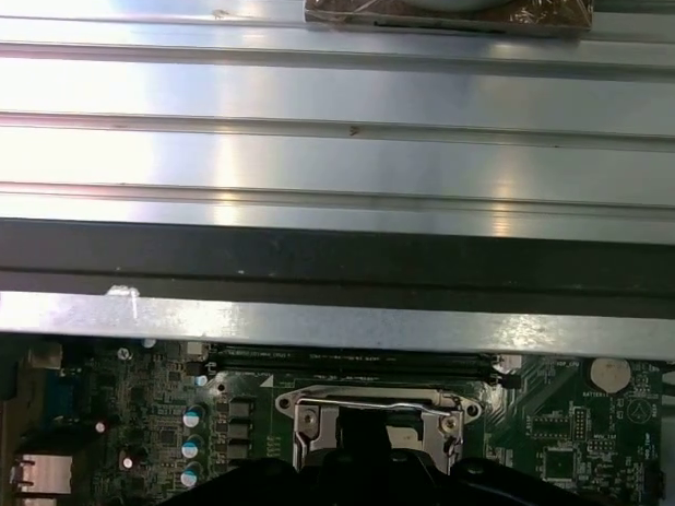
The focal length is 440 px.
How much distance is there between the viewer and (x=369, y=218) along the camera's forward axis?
0.806 ft

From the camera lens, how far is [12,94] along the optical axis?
243 millimetres

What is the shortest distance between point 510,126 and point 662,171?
0.289 feet

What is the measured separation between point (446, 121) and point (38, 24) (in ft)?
0.779

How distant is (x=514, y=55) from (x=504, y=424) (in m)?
0.201

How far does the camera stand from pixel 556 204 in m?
0.243

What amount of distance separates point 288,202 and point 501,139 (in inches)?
4.92

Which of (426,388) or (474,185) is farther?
(474,185)

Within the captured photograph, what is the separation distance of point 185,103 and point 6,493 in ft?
0.675

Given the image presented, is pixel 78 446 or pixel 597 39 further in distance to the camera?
pixel 597 39

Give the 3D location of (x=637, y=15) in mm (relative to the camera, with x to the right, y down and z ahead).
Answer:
(168, -133, 245)

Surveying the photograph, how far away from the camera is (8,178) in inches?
9.57

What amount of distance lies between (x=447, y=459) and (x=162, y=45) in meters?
0.269

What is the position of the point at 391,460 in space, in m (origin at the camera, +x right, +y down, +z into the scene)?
(0.014, 0.054, 0.111)

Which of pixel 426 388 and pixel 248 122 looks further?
pixel 248 122

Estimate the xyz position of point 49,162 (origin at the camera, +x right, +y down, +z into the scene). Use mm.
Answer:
(-164, -52, 244)

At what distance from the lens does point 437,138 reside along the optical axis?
0.245 m

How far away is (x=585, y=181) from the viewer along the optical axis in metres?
0.242

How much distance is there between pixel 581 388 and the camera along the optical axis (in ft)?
0.705

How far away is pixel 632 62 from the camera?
0.804 ft

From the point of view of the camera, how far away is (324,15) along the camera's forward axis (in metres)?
0.239
